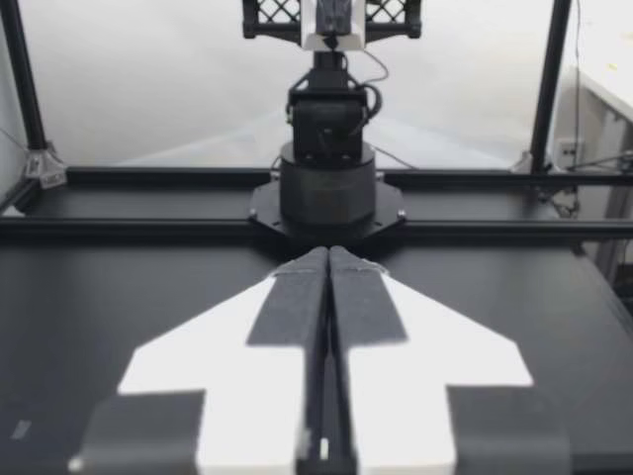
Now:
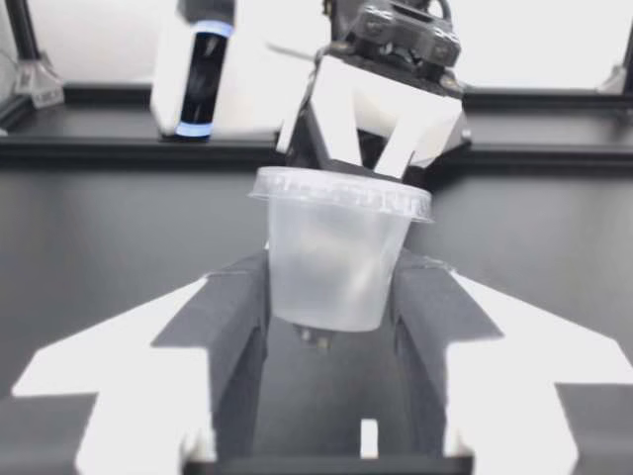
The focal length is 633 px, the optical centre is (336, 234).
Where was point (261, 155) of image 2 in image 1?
[239, 232]
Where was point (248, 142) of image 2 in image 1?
[228, 220]
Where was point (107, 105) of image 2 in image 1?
[105, 186]
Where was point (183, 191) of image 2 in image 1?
[176, 263]
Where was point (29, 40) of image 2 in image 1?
[38, 132]
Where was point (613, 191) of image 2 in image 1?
[517, 258]
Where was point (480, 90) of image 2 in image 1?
[418, 172]
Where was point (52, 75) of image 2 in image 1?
[57, 161]
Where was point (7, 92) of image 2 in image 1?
[18, 176]
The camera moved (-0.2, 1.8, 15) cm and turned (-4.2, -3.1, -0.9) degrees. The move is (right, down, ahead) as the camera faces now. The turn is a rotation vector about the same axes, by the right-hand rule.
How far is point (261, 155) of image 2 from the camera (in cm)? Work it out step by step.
In image 1: (239, 232)
Lens distortion: small
Without the rotation = (239, 232) rotated by (4.2, 3.1, 0.9) degrees = (274, 184)
Shift in y = 184 − 155 = 29 px
Pixels from centre = 184 − 234 = -50 px
Depth = (focal length × move down − pixels from centre × move ahead) / shift = (633 × 1.8 − (-50) × 15) / 29 = (1139.4 − (-750)) / 29 = 1889.4 / 29 = 65.2 cm
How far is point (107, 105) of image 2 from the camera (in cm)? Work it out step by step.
In image 1: (105, 186)
Lens distortion: small
Without the rotation = (105, 186) rotated by (4.2, 3.1, 0.9) degrees = (142, 137)
Shift in x = 142 − 107 = 35 px
Pixels from centre = 142 − 336 = -194 px
Depth = (focal length × move right − pixels from centre × move ahead) / shift = (633 × (-0.2) − (-194) × 15) / 35 = (-126.6 − (-2910)) / 35 = 2783.4 / 35 = 79.5 cm
